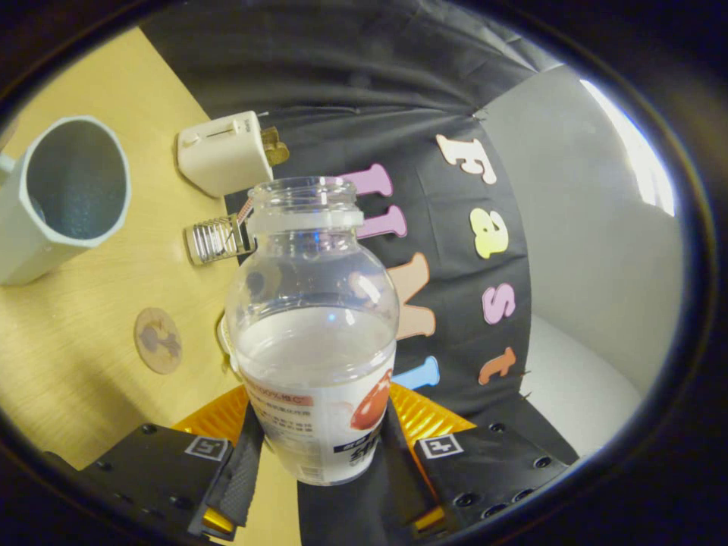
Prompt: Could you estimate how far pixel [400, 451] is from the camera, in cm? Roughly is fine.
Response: It's 7 cm away.

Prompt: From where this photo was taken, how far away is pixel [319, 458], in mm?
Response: Approximately 84 mm.

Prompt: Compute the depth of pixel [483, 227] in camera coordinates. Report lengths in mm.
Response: It's 1065 mm away.

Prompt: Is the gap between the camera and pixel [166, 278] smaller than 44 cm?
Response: Yes

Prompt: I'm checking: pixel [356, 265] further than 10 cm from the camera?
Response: No

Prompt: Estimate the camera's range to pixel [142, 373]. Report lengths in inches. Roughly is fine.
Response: About 6 in from the camera.

